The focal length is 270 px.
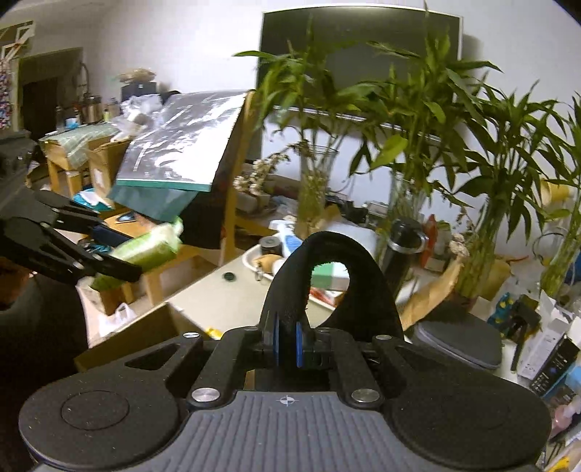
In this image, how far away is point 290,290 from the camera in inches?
5.03

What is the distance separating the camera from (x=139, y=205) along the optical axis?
0.835 meters

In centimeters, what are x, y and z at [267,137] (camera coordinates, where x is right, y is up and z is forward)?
(-10.6, 63.0, 140.6)

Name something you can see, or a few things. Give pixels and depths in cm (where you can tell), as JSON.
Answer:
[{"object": "black soft eye mask", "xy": [348, 276]}, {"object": "grey case", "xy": [457, 338], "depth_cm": 44.4}, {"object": "cardboard box", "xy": [145, 334], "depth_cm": 33.0}]

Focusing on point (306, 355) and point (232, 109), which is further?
point (232, 109)

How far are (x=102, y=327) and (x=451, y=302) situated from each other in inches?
50.52

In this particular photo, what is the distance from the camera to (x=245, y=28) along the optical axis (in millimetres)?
1103

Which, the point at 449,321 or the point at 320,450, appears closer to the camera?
the point at 320,450

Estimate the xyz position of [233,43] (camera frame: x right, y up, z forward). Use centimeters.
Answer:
(-30.0, 117.3, 117.8)

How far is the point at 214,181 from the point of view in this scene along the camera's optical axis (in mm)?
787

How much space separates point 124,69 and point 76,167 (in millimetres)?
1492

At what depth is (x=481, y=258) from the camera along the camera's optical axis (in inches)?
21.16

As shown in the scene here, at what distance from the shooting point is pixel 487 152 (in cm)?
48.6

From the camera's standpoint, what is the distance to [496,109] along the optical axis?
374 mm

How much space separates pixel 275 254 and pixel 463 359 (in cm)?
52.9

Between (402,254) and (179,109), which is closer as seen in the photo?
(402,254)

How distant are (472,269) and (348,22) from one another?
106.5cm

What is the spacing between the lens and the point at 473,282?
0.561m
